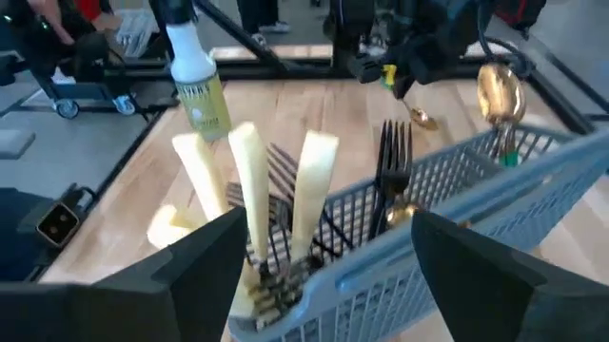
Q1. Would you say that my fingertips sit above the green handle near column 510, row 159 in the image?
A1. no

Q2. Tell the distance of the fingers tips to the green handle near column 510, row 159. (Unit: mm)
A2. 285

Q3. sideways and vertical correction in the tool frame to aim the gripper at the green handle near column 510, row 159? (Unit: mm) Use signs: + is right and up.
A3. [199, -45]

